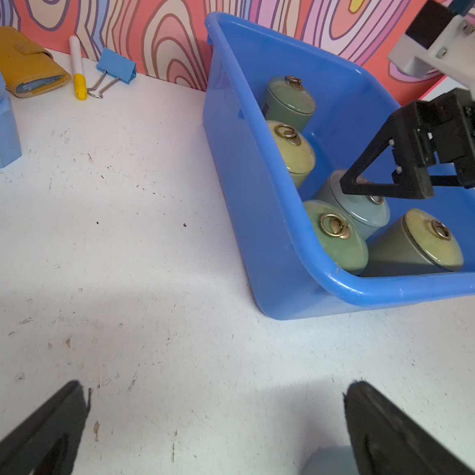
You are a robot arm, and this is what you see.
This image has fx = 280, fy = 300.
<question>left or right of the jaws: the bright-blue basket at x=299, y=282</question>
<answer>Right.</answer>
<question>distance from fingertips to the yellow wallet? (in m)</question>
<answer>Approximately 0.405 m.</answer>
<question>Checking: how far is the bright-blue basket from my camera right now? (in m)</question>
<answer>Approximately 0.214 m.</answer>
